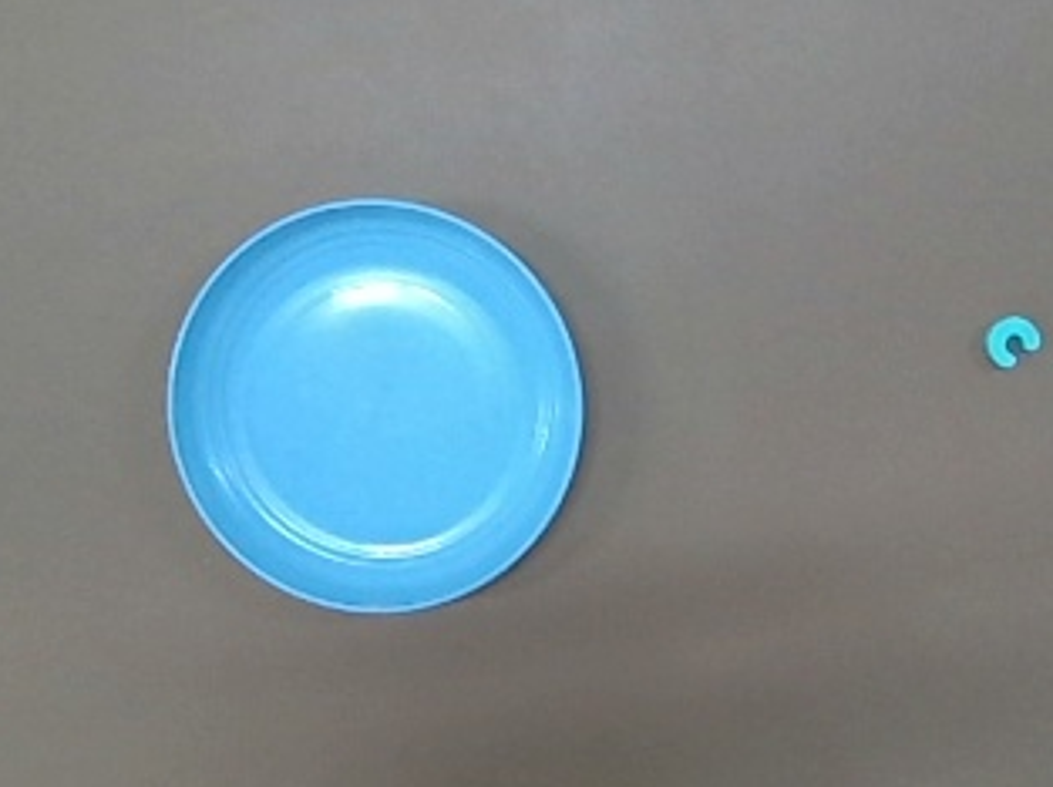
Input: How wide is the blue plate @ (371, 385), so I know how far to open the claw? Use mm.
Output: around 197 millimeters
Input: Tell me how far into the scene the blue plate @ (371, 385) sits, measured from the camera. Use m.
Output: around 0.636 meters
